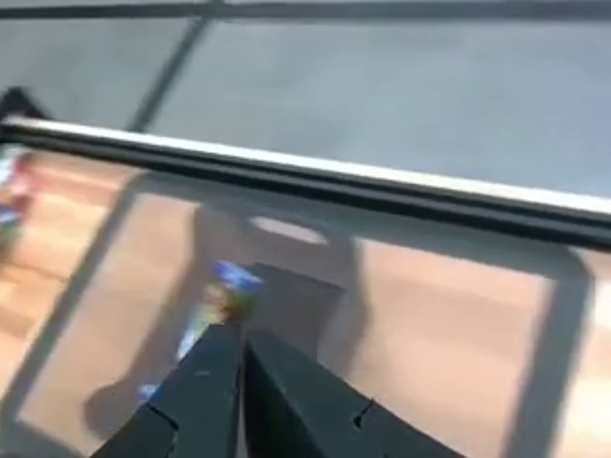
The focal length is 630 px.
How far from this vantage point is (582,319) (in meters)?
0.45

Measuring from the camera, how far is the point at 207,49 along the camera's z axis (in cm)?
205.1

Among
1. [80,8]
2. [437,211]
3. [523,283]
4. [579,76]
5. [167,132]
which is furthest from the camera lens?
[80,8]

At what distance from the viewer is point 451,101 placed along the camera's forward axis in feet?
5.46

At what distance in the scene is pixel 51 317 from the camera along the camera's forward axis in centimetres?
56.4

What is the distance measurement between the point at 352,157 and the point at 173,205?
1.09 metres

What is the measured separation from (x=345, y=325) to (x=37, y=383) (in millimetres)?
277

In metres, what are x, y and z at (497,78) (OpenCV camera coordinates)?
(0.460, -0.369, 1.670)

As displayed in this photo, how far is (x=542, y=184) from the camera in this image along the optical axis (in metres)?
1.47

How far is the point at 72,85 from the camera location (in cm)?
216.7

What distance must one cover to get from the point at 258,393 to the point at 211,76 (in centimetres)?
196.9

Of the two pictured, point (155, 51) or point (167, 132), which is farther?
point (155, 51)

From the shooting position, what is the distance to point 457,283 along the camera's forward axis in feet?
1.59

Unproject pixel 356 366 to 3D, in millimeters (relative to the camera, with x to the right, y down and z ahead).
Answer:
(35, 100, 468)

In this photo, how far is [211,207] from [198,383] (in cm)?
47.9

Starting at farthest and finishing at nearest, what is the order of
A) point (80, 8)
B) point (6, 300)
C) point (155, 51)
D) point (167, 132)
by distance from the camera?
point (80, 8) → point (155, 51) → point (167, 132) → point (6, 300)

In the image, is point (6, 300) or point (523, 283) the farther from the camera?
point (6, 300)

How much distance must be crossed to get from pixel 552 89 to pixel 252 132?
29.22 inches

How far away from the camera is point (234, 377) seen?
3.26 inches

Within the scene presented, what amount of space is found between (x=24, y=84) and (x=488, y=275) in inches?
87.71

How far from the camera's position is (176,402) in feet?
0.24

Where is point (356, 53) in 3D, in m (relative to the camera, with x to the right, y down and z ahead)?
(0.133, -0.494, 1.846)

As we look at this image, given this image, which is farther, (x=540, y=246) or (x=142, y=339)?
(x=142, y=339)
